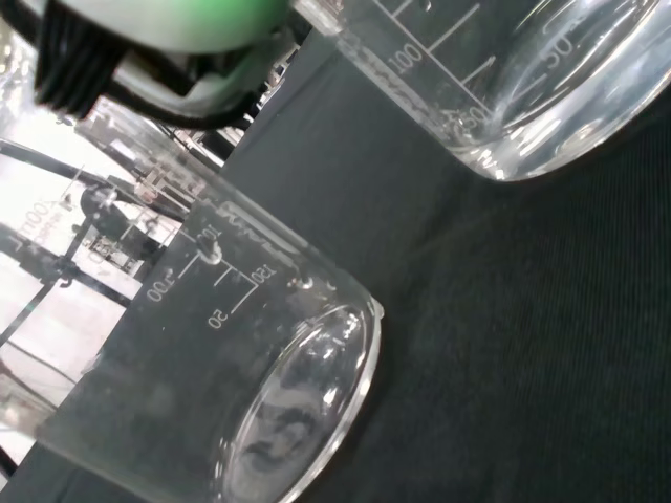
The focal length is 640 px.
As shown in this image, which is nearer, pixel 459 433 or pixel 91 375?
pixel 459 433

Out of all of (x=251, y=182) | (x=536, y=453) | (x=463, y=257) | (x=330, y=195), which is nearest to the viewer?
(x=536, y=453)

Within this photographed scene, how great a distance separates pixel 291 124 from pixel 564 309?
37.8cm

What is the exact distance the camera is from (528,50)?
111mm

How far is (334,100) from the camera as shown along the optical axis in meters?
0.382

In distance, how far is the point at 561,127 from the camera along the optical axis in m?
0.116

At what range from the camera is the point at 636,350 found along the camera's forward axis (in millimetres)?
82

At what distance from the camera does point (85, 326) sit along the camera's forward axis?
119 mm

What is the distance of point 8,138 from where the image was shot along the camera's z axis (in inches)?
4.36

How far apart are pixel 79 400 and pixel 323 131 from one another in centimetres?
25.0

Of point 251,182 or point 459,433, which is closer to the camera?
point 459,433

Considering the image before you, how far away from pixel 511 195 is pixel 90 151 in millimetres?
83

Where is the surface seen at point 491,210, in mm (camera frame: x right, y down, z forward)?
(32, -9, 137)

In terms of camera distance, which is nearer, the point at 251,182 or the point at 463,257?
the point at 463,257

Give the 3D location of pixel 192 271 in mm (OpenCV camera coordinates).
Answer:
(-28, 4, 122)

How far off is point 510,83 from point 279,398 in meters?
0.073

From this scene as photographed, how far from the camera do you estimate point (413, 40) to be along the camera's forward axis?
11.5 cm

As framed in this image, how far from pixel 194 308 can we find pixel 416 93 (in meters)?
0.060

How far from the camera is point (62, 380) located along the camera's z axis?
0.118 metres

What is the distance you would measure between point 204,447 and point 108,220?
4.7 centimetres

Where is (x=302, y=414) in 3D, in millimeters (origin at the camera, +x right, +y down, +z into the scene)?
(-7, 32, 125)

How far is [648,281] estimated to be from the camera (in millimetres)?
88

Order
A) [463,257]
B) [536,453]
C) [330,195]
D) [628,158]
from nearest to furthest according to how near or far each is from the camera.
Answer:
[536,453] < [628,158] < [463,257] < [330,195]
